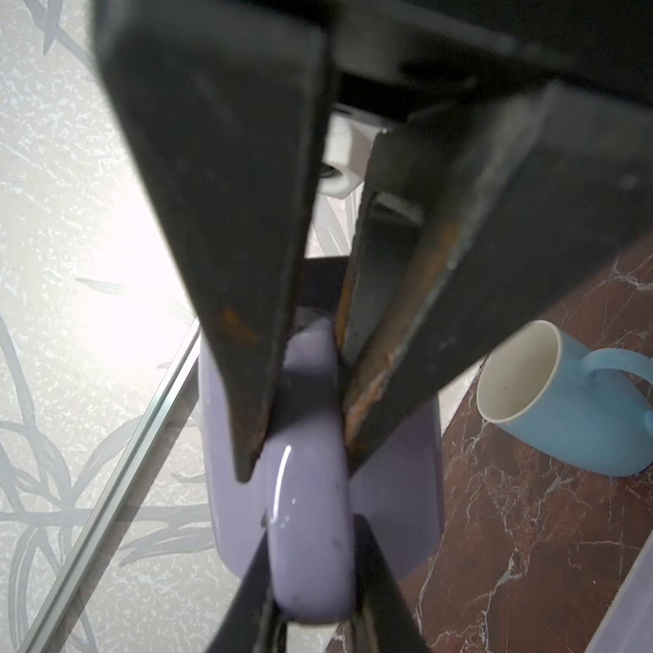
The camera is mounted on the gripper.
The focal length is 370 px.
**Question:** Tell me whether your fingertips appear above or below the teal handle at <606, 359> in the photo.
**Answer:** below

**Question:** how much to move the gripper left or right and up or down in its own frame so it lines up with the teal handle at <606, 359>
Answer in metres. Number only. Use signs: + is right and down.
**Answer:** (0.174, 0.030)

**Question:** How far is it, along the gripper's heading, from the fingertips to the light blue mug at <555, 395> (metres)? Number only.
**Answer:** 0.133

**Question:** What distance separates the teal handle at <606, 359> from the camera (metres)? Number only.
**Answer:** 0.221

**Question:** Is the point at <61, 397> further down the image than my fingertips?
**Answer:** no

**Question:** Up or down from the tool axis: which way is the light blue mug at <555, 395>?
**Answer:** down

